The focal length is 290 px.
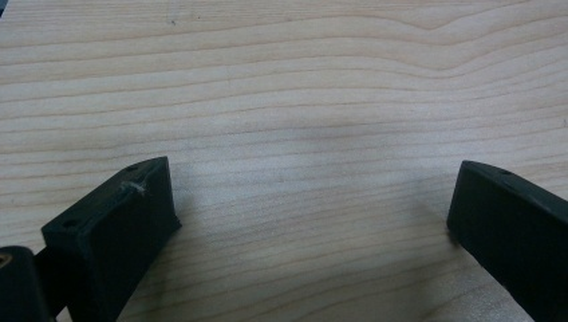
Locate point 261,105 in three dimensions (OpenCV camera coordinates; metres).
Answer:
(-0.009, -0.023, 0.117)

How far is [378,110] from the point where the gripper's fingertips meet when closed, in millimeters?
40

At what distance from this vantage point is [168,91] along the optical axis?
120mm

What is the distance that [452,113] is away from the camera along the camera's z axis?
11.6 cm

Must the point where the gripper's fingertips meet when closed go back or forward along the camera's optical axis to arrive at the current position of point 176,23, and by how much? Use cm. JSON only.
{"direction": "forward", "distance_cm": 2.3}

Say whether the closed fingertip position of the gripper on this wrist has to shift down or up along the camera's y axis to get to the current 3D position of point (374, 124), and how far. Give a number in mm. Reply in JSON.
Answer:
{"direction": "up", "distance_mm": 22}

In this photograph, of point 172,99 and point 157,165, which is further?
point 172,99

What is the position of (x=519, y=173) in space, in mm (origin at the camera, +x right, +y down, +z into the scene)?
(86, 5, 105)

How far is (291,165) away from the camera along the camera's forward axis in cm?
10.6

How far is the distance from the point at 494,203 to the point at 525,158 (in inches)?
2.27

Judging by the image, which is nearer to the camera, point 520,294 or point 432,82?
point 520,294

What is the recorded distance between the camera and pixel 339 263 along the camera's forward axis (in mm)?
92

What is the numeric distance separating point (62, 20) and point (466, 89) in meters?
0.19

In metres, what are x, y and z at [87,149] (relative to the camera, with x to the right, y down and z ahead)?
(-0.074, -0.004, 0.109)

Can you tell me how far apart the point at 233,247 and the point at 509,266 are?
74mm

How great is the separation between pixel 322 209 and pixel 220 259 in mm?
37

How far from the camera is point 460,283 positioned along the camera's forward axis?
0.293 ft

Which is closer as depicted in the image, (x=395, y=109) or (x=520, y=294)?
(x=520, y=294)

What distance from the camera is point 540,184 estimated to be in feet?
0.34

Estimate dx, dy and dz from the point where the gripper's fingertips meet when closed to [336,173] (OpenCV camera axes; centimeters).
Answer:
(0.9, -0.3, -0.9)

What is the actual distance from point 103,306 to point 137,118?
7.6cm

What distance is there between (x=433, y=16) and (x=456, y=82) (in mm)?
40

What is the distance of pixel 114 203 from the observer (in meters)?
0.06

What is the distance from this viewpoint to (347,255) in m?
0.09

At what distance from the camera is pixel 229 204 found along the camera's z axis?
0.10 metres
